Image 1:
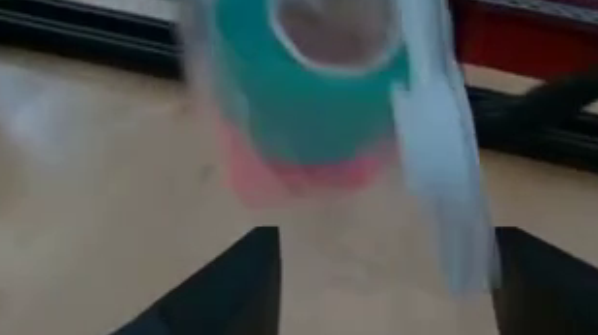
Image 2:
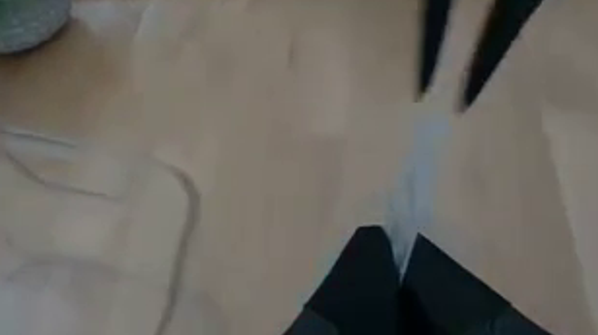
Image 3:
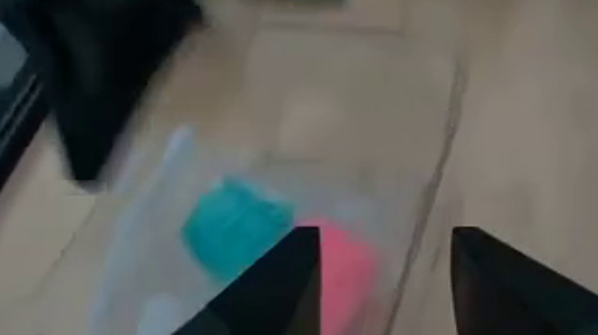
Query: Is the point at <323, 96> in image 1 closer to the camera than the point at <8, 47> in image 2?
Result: Yep
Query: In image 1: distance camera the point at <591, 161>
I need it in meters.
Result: ~0.47m
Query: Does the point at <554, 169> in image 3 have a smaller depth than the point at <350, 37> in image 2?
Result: Yep
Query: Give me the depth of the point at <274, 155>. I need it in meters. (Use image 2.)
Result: ~0.42m
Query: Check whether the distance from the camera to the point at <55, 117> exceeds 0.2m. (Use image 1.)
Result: Yep
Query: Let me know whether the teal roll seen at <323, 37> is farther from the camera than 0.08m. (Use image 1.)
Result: Yep
